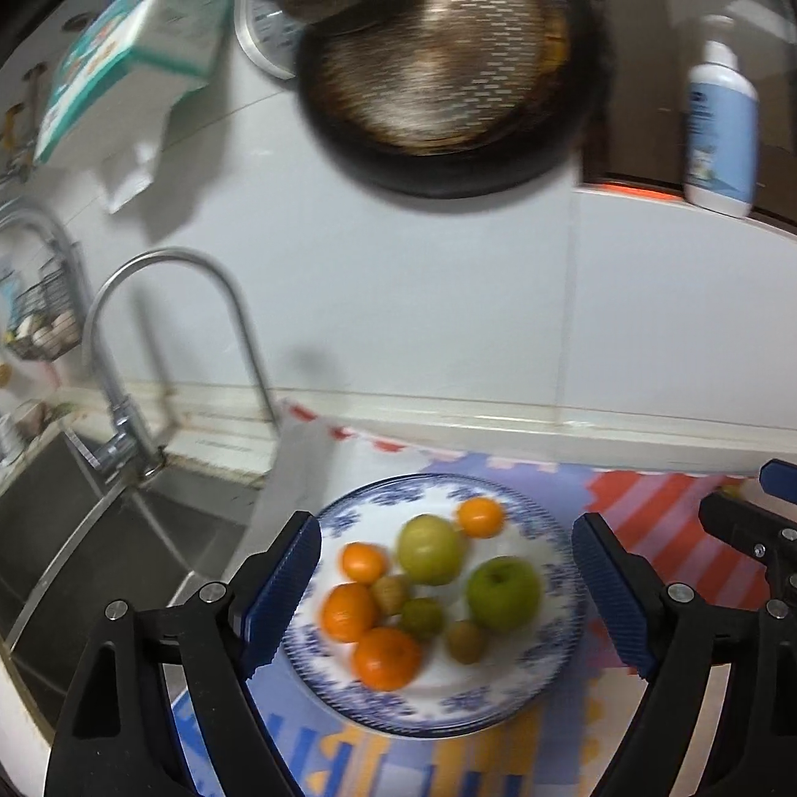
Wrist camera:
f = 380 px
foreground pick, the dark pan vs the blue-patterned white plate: dark pan
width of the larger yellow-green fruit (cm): 5
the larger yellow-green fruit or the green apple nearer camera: green apple
